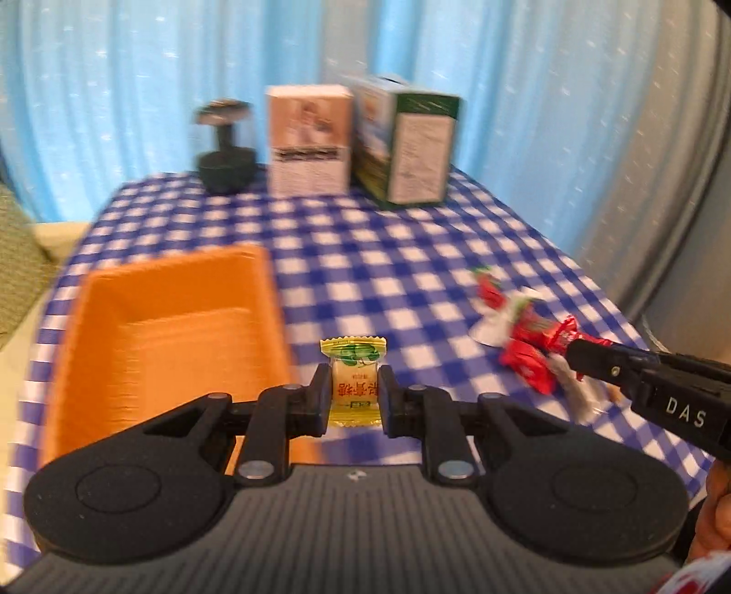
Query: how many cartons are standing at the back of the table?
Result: There are two cartons at the back.
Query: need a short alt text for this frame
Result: Robot gripper over a checked tablecloth
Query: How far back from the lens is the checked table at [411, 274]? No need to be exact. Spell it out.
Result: Forty-four centimetres.
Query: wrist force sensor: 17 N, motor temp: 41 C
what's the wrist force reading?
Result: The wrist force sensor reads 17 N.
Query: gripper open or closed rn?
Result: Closed on something
